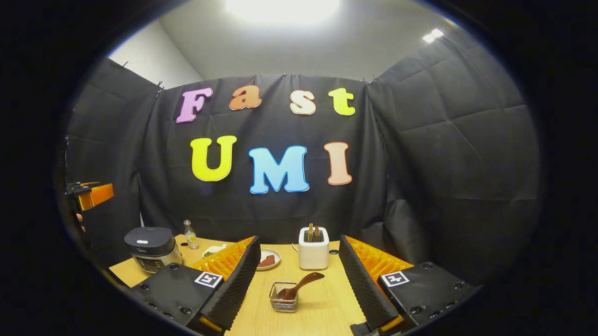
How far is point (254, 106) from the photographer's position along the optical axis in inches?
41.64

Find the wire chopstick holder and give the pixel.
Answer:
[283,297]

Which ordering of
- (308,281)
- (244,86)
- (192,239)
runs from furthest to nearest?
(244,86)
(192,239)
(308,281)

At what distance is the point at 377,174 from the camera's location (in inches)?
40.98

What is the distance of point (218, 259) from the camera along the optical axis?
0.282ft

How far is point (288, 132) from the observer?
106.2cm

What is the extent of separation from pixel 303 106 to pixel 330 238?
110.2cm

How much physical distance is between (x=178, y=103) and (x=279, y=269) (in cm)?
155.2

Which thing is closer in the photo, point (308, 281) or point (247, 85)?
point (308, 281)

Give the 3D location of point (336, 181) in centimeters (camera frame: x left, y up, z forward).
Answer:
(-24.9, -10.0, 104.9)

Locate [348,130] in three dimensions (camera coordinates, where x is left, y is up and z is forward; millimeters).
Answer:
(-366, 317, 1125)

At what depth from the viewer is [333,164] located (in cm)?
106.3

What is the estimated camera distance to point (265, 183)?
3.289ft

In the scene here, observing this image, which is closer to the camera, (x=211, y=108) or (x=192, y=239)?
(x=192, y=239)

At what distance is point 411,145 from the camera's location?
2.472 ft

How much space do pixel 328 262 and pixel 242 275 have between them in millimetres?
717

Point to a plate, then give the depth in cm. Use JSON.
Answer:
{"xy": [276, 260], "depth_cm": 63.4}

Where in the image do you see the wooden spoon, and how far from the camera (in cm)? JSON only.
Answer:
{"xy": [301, 284], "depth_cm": 31.0}

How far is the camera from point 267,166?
39.77 inches

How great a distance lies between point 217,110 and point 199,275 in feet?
4.08
